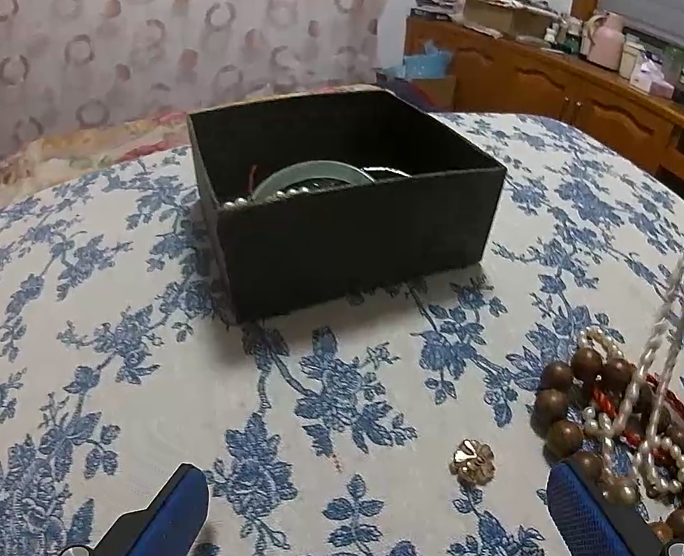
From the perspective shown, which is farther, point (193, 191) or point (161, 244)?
point (193, 191)

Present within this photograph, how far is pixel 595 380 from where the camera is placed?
146 millimetres

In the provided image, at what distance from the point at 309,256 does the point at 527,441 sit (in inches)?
4.32

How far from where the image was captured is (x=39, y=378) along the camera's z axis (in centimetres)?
15.5

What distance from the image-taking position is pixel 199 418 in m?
0.14

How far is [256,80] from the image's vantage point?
193.7cm

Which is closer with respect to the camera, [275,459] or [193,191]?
[275,459]

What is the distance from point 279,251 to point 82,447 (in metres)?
0.11

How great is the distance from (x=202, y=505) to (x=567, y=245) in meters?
0.24

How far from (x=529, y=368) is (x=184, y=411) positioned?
14.0cm

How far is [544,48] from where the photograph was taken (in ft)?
4.69

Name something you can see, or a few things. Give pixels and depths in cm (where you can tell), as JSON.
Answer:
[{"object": "black open box", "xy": [352, 234], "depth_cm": 17.2}, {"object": "white pearl necklace", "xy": [632, 390]}, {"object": "green bangle", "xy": [309, 172]}, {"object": "wooden sideboard", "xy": [588, 94], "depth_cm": 121.6}]

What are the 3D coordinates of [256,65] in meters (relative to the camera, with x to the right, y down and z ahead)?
(-0.424, -1.045, 1.888)

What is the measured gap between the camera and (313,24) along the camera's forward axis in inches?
72.69

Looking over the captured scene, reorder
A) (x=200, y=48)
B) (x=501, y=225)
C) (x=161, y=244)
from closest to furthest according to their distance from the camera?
(x=161, y=244)
(x=501, y=225)
(x=200, y=48)

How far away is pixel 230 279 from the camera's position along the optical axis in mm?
162

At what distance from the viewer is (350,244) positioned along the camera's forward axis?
17.5 cm

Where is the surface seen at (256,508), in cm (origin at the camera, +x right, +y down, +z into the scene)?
(-2.8, 7.1, 11.9)
